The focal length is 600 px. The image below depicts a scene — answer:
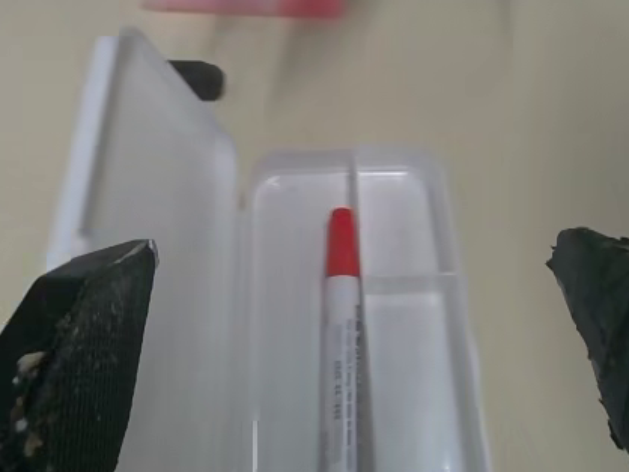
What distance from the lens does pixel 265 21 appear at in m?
0.307

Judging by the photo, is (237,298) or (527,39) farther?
(527,39)

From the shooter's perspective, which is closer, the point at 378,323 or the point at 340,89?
the point at 378,323

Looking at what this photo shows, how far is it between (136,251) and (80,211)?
0.191 feet

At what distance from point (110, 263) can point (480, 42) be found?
10.07 inches

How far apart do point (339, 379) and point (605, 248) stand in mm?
147

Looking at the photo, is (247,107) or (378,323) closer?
(378,323)

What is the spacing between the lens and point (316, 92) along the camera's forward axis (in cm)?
28.4

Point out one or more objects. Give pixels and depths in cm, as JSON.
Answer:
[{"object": "red marker", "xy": [339, 385], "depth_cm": 22.2}]

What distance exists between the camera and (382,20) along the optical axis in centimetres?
30.3

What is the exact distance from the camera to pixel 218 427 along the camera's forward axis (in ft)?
0.701

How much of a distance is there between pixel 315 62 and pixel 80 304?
0.242 metres

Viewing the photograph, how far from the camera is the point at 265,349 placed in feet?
0.751

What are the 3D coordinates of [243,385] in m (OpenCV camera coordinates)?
(-0.026, 0.055, 0.222)

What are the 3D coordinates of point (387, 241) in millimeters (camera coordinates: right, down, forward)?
(30, 2, 248)

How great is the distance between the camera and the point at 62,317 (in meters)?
0.070

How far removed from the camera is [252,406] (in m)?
0.219

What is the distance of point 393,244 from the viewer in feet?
0.809
